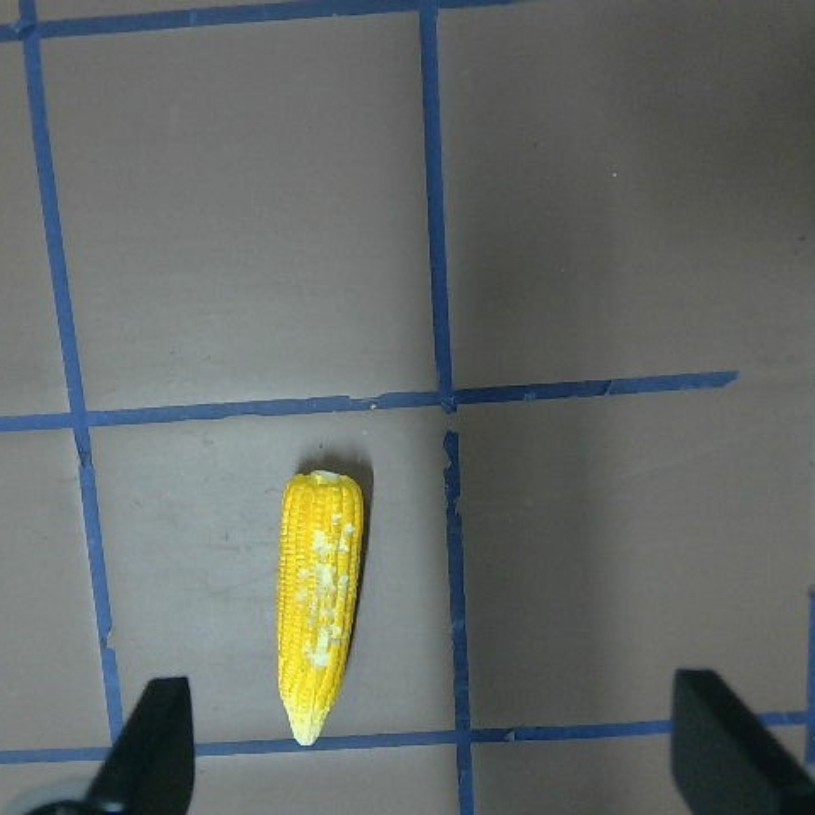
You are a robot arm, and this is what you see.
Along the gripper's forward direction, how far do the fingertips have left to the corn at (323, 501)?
Roughly 314 mm.
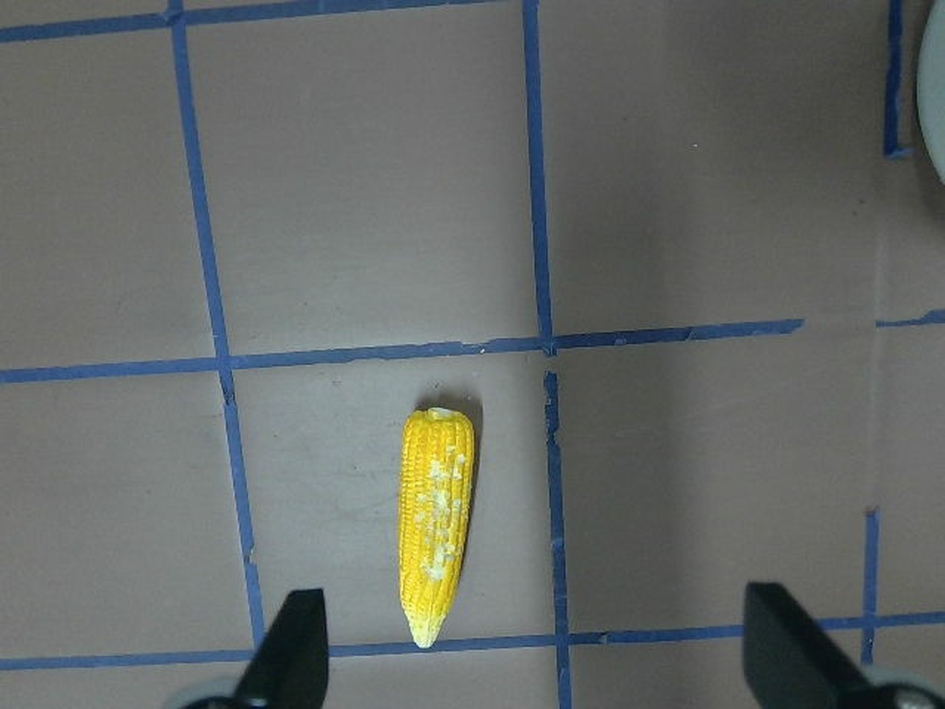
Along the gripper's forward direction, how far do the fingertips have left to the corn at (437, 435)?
Roughly 305 mm.
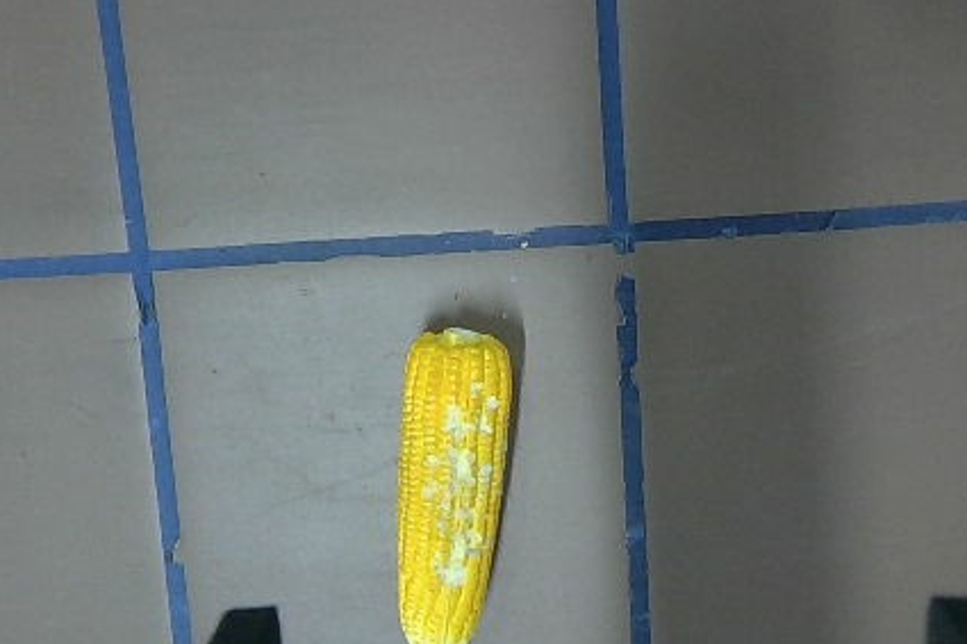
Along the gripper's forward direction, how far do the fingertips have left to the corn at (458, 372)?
Roughly 324 mm.
